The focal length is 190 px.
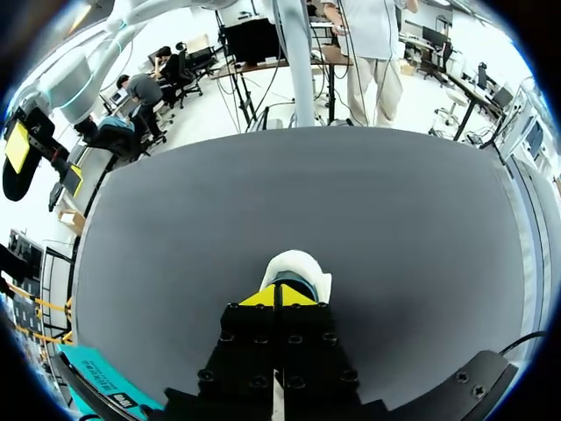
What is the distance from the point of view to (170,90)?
2.161m

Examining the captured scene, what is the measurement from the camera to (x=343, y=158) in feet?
1.154

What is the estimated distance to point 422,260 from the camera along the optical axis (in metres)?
0.236

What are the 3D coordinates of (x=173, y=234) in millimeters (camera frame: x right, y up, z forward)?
(-221, -41, 340)

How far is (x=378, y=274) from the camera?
0.807 ft

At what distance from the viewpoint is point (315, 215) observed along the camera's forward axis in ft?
1.008

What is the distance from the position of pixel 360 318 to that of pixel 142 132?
2464 millimetres

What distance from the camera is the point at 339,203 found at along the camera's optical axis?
1.016 feet

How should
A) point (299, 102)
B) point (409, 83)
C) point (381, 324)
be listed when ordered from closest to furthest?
point (381, 324) → point (299, 102) → point (409, 83)

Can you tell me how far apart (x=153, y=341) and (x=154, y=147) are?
8.186 feet

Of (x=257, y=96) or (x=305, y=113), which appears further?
(x=257, y=96)

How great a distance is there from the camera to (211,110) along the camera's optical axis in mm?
2046

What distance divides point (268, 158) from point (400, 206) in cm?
28.2

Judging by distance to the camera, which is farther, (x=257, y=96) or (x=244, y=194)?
(x=257, y=96)

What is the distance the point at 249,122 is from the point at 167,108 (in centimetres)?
253.5

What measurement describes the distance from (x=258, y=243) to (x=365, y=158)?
27.3 centimetres

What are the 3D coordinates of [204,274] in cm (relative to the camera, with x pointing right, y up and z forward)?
(-12.9, -10.4, 29.2)

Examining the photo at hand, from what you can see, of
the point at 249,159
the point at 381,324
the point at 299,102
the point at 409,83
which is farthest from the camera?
the point at 409,83

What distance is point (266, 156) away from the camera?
0.387 m

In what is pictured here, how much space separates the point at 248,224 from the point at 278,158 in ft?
0.511

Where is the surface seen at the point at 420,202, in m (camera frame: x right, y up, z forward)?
(0.272, 0.025, 0.281)

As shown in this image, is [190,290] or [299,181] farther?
[299,181]

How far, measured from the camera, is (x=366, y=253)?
0.264 meters
